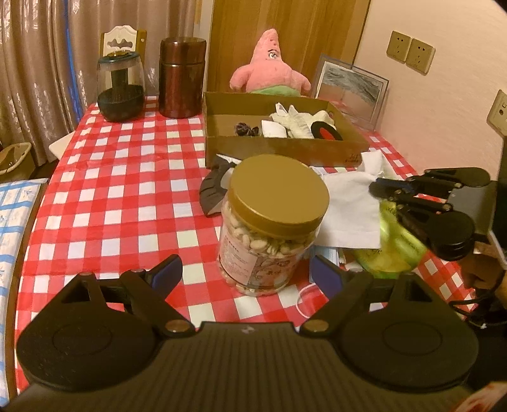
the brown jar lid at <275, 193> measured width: 8.6 centimetres
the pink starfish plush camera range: 52.0 centimetres
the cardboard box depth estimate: 55.0 centimetres
